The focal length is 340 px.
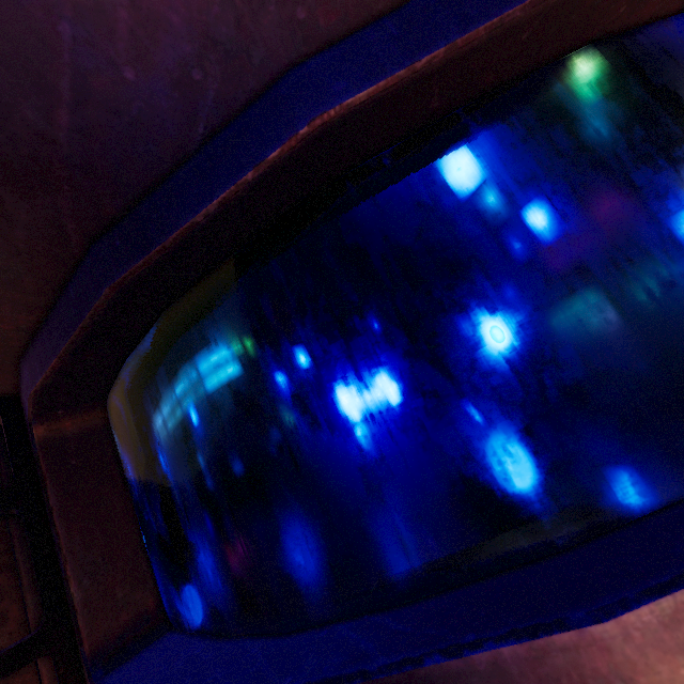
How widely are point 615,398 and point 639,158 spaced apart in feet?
1.91

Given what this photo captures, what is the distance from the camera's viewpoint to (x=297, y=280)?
0.95 m

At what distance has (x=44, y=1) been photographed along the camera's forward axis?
1.92 feet

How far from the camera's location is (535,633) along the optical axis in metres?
0.54

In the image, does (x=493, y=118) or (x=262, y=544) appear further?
(x=262, y=544)

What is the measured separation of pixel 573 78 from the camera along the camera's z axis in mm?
883

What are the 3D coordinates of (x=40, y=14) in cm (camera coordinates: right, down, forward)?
(-53, -57, 60)

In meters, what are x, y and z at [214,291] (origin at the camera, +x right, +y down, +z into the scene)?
(-0.40, -0.16, 1.06)

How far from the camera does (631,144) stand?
0.83m

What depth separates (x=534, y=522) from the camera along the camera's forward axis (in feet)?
2.35

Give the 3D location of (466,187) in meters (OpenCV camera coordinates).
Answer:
(0.31, -0.39, 0.86)

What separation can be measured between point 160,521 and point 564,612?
4.36 feet

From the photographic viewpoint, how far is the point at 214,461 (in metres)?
1.04

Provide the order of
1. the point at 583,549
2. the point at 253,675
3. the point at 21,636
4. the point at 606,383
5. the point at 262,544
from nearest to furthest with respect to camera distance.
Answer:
the point at 583,549
the point at 606,383
the point at 253,675
the point at 262,544
the point at 21,636

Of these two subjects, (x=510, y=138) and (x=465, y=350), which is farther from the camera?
(x=510, y=138)

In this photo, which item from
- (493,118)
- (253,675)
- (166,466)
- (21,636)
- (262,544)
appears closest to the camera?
(253,675)

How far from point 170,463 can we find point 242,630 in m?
0.56

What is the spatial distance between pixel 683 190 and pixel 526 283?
421 mm

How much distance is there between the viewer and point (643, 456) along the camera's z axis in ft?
2.29

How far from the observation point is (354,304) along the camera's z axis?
2.92ft

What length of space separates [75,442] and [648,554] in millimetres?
1950

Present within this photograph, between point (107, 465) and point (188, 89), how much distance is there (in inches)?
60.9

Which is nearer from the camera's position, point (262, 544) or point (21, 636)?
point (262, 544)
